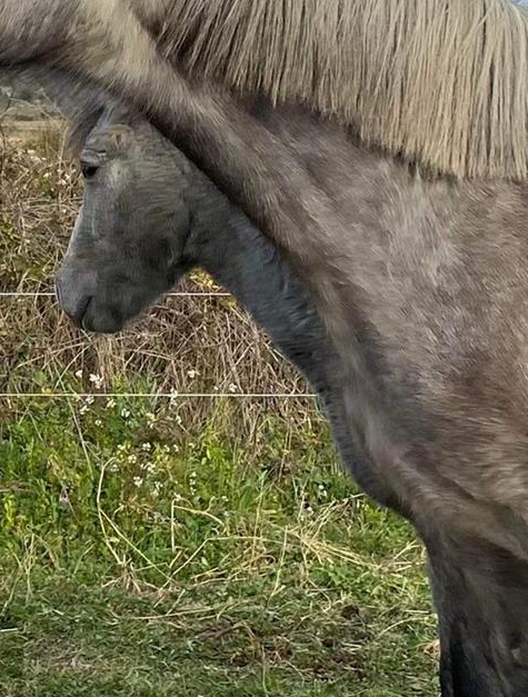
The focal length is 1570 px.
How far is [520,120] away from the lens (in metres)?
3.00

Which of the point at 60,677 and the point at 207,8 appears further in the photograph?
the point at 60,677

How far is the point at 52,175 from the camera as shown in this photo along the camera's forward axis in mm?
7344

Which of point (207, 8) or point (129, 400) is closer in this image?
point (207, 8)

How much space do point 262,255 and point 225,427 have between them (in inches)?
119

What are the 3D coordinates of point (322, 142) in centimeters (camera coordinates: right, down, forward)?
(11, -40, 302)

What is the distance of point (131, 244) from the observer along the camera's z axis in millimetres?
4406

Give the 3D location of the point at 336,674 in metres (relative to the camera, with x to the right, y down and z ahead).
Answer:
(0.24, 1.09, 5.33)

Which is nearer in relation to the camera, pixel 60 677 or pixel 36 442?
pixel 60 677

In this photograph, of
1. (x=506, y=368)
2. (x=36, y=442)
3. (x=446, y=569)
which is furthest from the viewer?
(x=36, y=442)

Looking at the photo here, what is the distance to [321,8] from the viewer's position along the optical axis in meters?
2.96

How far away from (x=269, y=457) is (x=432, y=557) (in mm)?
3497

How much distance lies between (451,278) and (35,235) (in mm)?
4455

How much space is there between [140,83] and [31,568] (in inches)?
136

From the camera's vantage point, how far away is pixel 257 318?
4.12 meters

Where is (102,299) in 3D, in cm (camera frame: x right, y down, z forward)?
(-46, -14, 451)

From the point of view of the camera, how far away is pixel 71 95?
3.17m

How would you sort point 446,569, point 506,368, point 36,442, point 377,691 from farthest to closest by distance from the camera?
point 36,442 > point 377,691 > point 446,569 > point 506,368

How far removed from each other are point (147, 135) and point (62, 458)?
8.41ft

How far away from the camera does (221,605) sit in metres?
5.87

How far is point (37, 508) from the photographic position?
6.53 m

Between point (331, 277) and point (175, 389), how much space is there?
4.14 meters

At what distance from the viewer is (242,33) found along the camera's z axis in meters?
2.95
